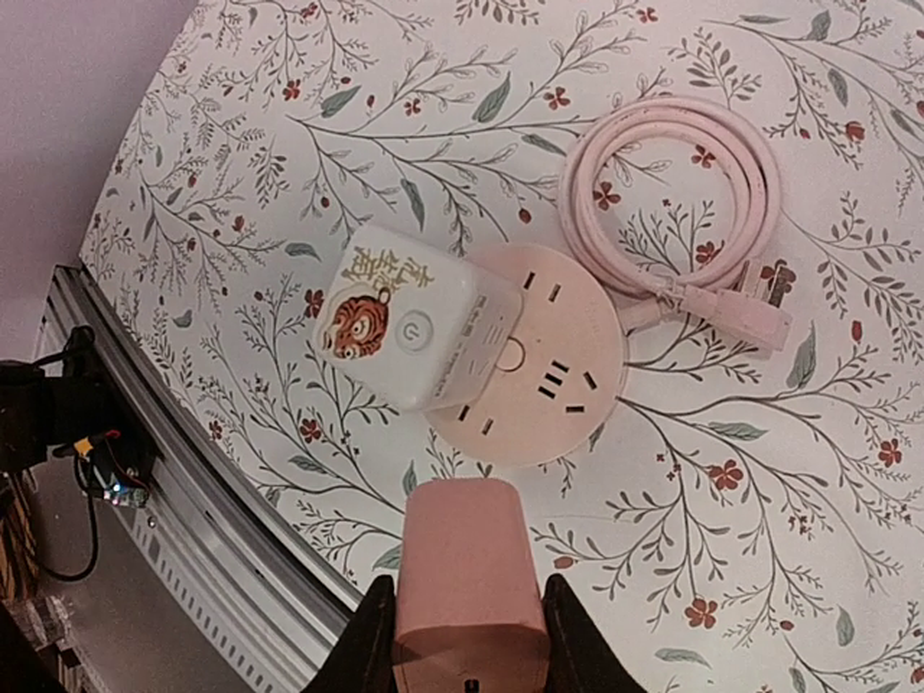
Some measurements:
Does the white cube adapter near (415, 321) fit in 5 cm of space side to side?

No.

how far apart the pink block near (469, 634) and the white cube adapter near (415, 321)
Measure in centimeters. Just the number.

10.9

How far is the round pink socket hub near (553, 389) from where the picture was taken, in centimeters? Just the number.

20.7

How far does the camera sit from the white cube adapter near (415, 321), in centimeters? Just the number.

16.3

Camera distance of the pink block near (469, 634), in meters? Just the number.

0.070

